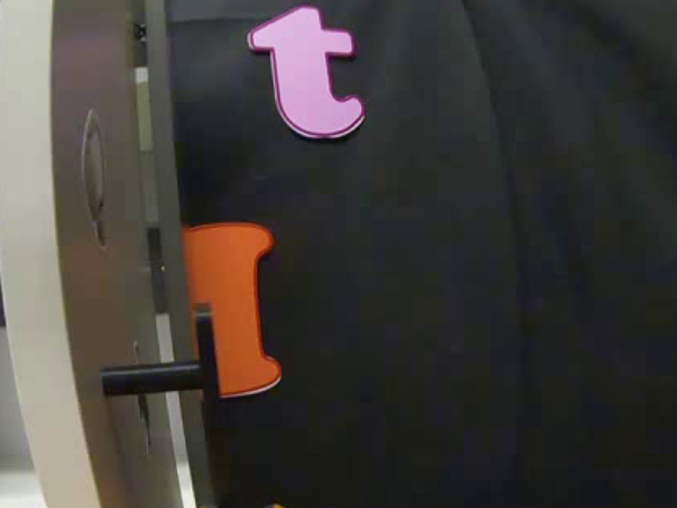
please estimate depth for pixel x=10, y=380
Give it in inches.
8.3 in
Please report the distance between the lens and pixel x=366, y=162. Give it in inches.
14.0 in
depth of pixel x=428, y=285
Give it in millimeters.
365 mm
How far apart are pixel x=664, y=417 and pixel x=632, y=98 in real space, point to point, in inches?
8.7 in
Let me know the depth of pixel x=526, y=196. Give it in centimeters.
37.7 cm
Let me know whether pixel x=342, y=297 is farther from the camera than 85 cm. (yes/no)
no
